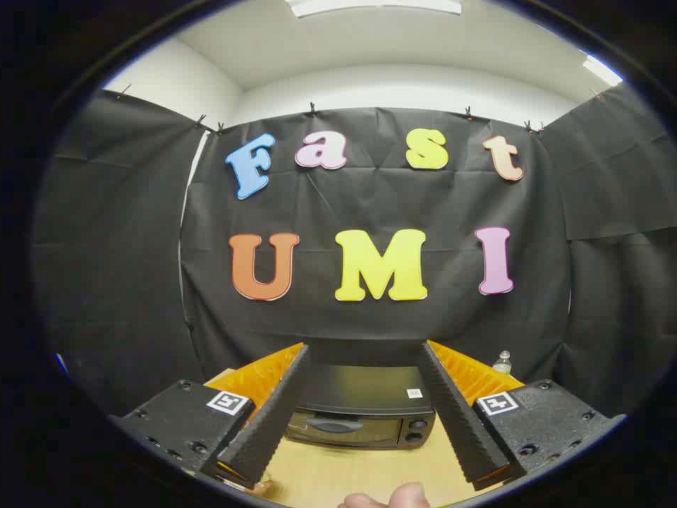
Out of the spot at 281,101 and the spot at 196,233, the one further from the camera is the spot at 281,101.
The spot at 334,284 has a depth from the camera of 0.824 metres.
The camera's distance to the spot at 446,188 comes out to 0.813 metres.
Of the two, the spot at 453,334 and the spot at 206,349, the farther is the spot at 206,349.
